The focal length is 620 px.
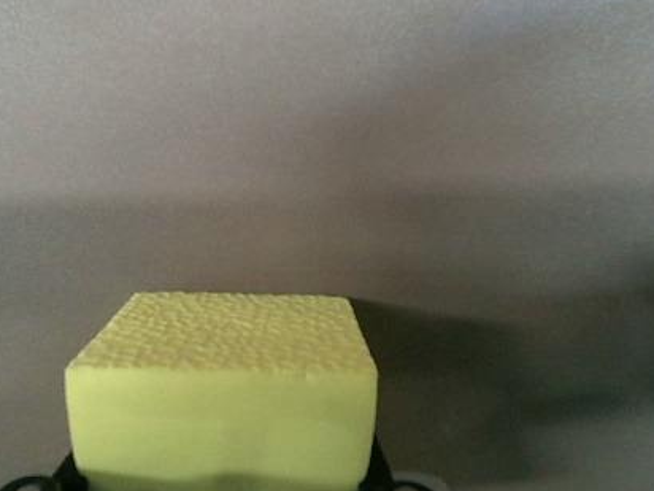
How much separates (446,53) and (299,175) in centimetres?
5.0

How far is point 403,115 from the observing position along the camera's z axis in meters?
0.163

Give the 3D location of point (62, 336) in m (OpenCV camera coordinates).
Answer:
(-0.074, 0.026, 0.168)

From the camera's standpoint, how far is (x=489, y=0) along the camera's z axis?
0.159m

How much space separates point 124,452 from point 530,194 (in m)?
0.121

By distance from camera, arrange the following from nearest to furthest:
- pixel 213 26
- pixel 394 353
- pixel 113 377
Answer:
pixel 113 377 → pixel 213 26 → pixel 394 353

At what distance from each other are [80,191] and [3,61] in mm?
39

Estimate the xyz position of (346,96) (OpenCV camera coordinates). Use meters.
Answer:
(0.005, -0.039, 0.161)

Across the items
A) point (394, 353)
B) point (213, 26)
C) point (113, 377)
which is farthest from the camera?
point (394, 353)

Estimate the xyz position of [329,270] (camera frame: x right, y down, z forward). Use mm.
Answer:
(0, 7, 170)

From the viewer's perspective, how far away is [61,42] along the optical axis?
0.497 ft

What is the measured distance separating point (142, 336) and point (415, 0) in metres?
0.106

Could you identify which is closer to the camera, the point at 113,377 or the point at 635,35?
the point at 113,377

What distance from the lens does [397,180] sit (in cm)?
16.7

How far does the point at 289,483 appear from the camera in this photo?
12.4 centimetres

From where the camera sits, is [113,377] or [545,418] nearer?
[113,377]

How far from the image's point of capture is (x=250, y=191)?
16.4cm

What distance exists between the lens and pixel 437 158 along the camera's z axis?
16.6cm

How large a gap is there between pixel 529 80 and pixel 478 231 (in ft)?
0.137

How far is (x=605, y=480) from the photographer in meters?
0.191

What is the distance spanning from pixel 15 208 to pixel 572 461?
0.175 metres

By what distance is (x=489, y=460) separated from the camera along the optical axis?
0.187 meters

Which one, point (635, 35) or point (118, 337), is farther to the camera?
point (635, 35)
